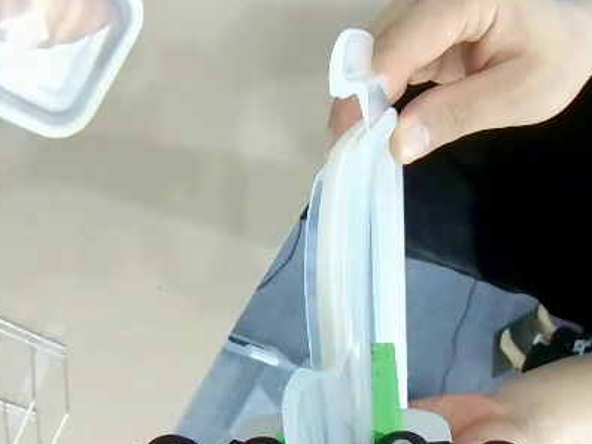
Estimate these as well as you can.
<question>How far off is the spot at (474, 309) from whoever took this picture?</question>
<answer>209.2 cm</answer>
<question>What depth would a depth sensor at the camera report for the spot at (127, 411)?</question>
<answer>55.8 cm</answer>
<question>The spot at (105, 103) is how far from the camera?</question>
<answer>45.7 cm</answer>
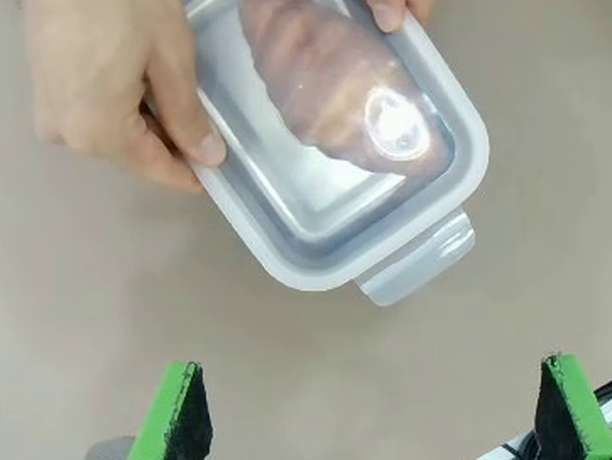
<question>How far off is the golden croissant near (328, 87) from whoever took this picture?</question>
<answer>30.9 cm</answer>
<question>What depth would a depth sensor at the camera report for the spot at (335, 381)?</question>
<answer>38.6 cm</answer>
<question>The spot at (78, 100) is how far from the camera?</question>
<answer>24.6 cm</answer>
